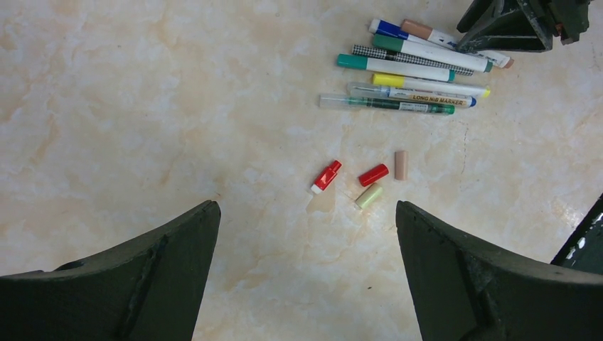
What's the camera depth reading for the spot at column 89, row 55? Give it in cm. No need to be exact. 32
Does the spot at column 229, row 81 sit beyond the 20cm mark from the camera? Yes
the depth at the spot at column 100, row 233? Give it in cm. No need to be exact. 33
